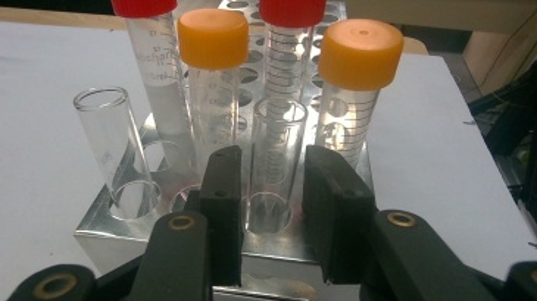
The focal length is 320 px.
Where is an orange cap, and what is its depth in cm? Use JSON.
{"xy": [212, 28], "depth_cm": 8.8}
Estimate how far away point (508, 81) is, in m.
1.381
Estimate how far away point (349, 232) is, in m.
0.078
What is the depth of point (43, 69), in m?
0.335
